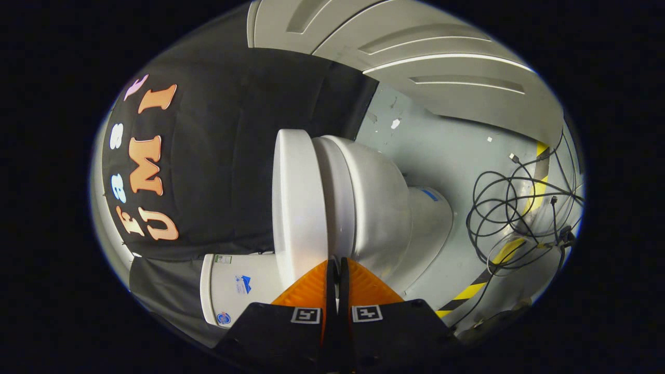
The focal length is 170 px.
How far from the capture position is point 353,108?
850mm

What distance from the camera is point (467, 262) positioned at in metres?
0.294

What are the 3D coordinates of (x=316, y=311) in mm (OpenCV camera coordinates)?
(-11, 68, 66)

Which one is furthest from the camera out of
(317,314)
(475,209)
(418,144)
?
(418,144)

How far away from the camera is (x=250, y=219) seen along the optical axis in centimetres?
107.8

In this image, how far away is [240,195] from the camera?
0.922 meters

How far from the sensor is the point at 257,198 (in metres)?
0.990

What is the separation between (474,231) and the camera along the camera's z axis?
0.298m

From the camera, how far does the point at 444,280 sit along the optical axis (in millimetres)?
339

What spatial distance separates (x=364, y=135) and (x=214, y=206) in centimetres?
100.7

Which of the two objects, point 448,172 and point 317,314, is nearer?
point 317,314

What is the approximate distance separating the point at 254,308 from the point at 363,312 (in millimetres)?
56

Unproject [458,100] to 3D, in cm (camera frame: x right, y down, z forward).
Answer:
(22.5, -20.0, 20.6)

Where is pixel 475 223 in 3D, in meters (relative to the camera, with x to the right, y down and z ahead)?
(0.327, 0.079, 0.299)

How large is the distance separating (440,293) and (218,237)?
4.612 feet

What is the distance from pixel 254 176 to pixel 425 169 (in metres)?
0.857

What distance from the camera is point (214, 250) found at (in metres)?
1.023

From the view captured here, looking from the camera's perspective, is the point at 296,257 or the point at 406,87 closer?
the point at 296,257

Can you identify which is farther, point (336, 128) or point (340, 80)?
point (336, 128)

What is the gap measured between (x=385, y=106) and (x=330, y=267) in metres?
0.737

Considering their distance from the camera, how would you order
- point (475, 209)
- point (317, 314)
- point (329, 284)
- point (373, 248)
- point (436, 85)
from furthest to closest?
1. point (475, 209)
2. point (436, 85)
3. point (373, 248)
4. point (329, 284)
5. point (317, 314)

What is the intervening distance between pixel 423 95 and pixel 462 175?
0.254 metres

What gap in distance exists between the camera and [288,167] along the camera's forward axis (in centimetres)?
14.2
